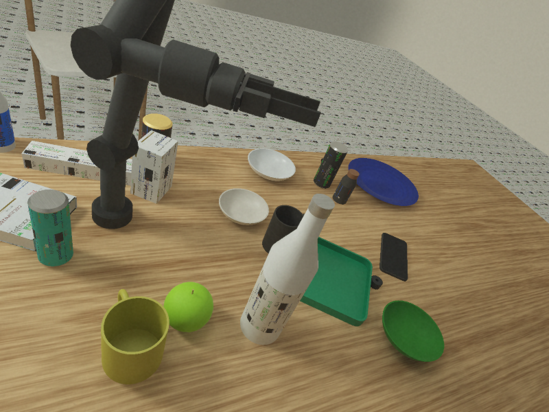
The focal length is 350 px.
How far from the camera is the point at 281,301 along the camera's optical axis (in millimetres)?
526

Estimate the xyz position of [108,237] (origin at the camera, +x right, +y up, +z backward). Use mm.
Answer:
(-320, -61, -678)

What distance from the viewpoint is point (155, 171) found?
73.0 centimetres

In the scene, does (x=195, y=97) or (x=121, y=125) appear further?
(x=121, y=125)

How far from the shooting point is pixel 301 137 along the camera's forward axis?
265.3 cm

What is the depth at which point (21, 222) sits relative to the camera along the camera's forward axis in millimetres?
614

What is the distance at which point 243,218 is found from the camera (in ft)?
2.720

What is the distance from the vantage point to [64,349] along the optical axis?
1.677 ft

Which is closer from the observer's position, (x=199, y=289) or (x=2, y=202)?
(x=199, y=289)

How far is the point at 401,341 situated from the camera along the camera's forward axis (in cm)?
69.8

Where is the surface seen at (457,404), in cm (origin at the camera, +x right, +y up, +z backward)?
(33.0, -35.7, -63.6)

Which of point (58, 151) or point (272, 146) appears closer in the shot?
point (58, 151)

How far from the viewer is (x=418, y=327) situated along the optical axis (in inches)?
28.77

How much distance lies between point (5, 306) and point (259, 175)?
2.055 ft

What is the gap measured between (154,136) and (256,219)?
0.947 ft

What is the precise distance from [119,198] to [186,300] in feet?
0.840

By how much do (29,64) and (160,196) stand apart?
2181mm
